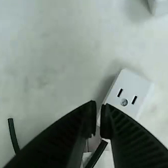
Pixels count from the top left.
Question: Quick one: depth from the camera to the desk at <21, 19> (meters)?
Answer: I'd estimate 0.234m.

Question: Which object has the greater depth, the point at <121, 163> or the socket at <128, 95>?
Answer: The socket at <128, 95> is farther.

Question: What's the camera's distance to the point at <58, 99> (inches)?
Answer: 8.3in or so.

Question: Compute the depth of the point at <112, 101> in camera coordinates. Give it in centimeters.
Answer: The camera is 18.4cm from the point at <112, 101>.

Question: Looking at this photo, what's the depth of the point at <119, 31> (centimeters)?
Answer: The camera is 20.1cm from the point at <119, 31>.

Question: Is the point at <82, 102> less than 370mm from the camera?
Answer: yes

